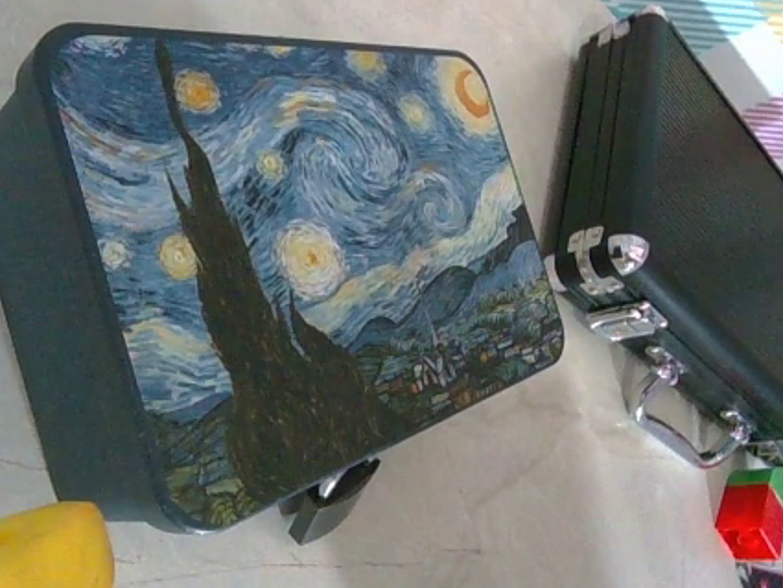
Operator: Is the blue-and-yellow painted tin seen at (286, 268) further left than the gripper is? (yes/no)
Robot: Yes
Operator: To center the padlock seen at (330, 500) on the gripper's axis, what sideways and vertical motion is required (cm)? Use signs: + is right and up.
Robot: -3.8, -10.7
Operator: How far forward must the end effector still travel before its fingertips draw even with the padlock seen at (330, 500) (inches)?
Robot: 4.7
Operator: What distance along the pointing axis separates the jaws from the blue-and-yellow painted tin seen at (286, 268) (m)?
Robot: 0.114
